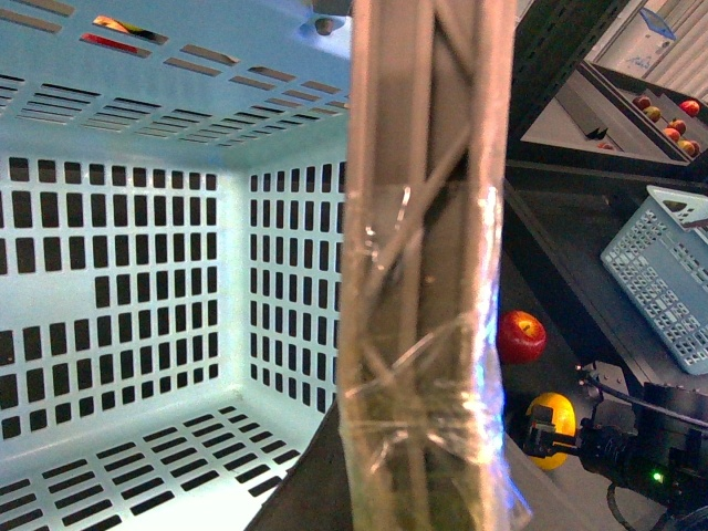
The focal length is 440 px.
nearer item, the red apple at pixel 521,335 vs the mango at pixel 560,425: The mango.
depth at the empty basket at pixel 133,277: 31.7 cm.
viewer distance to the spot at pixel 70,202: 28.0 cm.
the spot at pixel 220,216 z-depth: 35.5 cm.
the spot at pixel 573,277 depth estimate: 85.9 cm.
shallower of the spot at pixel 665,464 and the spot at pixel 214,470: The spot at pixel 214,470.
